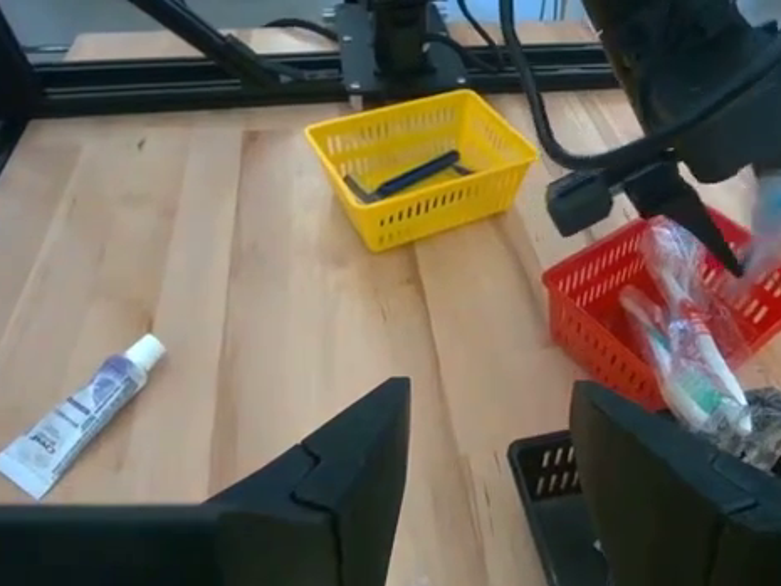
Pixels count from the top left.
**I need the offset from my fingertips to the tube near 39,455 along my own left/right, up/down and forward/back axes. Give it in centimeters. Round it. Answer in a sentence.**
Head 23 cm to the left, 12 cm down and 15 cm forward.

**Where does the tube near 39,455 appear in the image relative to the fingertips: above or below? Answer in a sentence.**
In the image, the tube near 39,455 is below the fingertips.

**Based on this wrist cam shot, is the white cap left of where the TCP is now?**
Yes

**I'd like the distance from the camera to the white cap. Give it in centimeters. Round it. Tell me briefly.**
Roughly 33 cm from the viewpoint.

